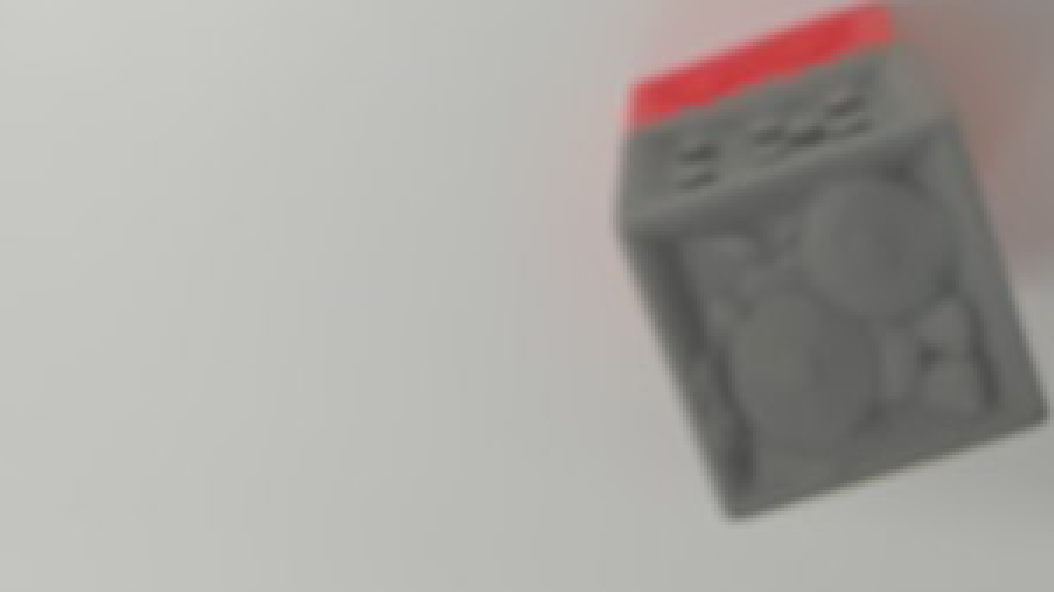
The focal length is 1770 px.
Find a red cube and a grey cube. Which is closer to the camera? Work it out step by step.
Red cube: pixel (768, 61), depth ≈ 35.1 cm
Grey cube: pixel (835, 303), depth ≈ 27.5 cm
Comparison: 27.5 < 35.1
Closer to the camera: grey cube
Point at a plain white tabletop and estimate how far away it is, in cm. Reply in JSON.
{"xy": [47, 85], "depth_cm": 37.8}
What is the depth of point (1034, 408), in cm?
27.7
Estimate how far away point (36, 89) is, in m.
0.378
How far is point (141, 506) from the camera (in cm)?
40.7
